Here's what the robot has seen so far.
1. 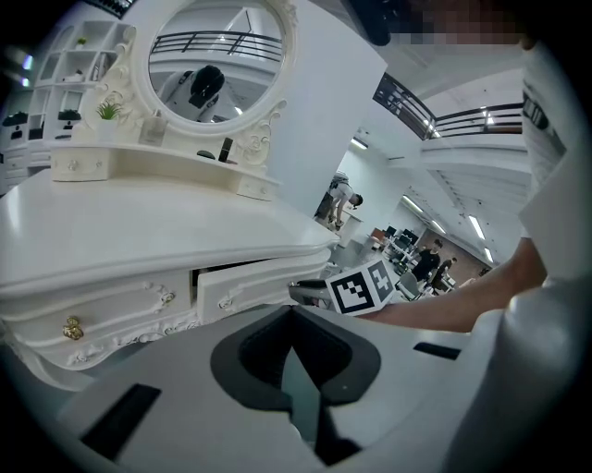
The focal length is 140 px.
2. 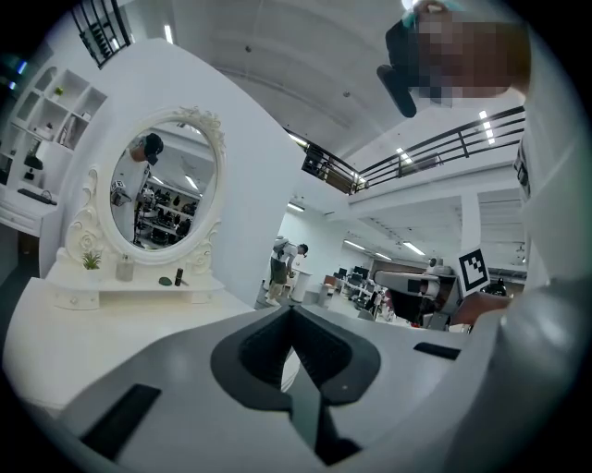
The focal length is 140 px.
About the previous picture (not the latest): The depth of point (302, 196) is 86.0cm.
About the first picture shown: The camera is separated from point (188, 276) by 17.9cm.
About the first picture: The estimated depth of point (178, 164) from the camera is 29.4cm.
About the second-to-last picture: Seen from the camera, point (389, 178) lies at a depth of 309.5cm.
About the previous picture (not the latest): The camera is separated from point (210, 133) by 34.7cm.
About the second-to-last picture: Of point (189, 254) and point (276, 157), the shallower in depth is point (189, 254).
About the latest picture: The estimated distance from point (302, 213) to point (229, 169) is 312.8cm.
